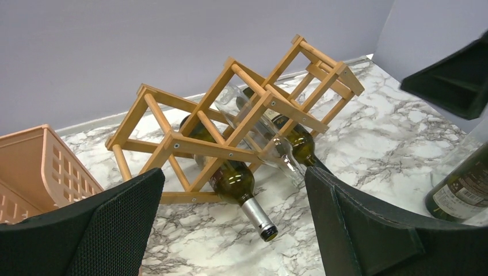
### For reaching the wine bottle at x=231, y=181, does the green bottle at x=300, y=138 go up or down in the picture? Return JSON.
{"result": "down"}

### In this image, would the green bottle at x=300, y=138 be right or left of the wooden wine rack at x=178, y=146? Return JSON.
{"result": "right"}

### If the wine bottle at x=231, y=181 stays put, must the gripper move to the right to align with it? Return JSON.
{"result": false}

### The wooden wine rack at x=178, y=146 stays put while the green bottle at x=300, y=138 is moved to it. Is that move closer to the camera or farther from the camera? Return JSON.
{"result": "closer"}

